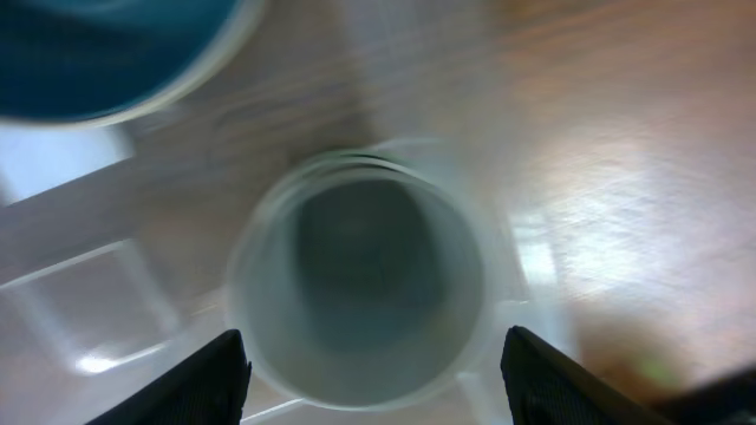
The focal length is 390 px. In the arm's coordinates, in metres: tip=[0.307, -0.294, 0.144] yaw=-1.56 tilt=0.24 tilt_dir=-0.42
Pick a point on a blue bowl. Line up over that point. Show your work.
Blue bowl: at (98, 54)
Going straight down, the gripper lands at: (353, 211)
Error right in the image ≈ -0.128 m
Error up in the image ≈ 0.086 m
Image right, in the arm's axes = (cos(yaw), sin(yaw)) = (cos(-1.56), sin(-1.56)) = (0.011, -1.000)
Image up, in the arm's axes = (-sin(yaw), cos(yaw)) = (1.000, 0.011)
Move = error right × image right + error up × image up = -0.128 × (0.011, -1.000) + 0.086 × (1.000, 0.011) = (0.085, 0.129) m
New position = tip + move = (0.307, -0.294) + (0.085, 0.129) = (0.392, -0.165) m
Distance to move = √(0.085² + 0.129²) = 0.154 m
Lined up to begin with (within 0.02 m)? 0.154 ≥ 0.02, so no
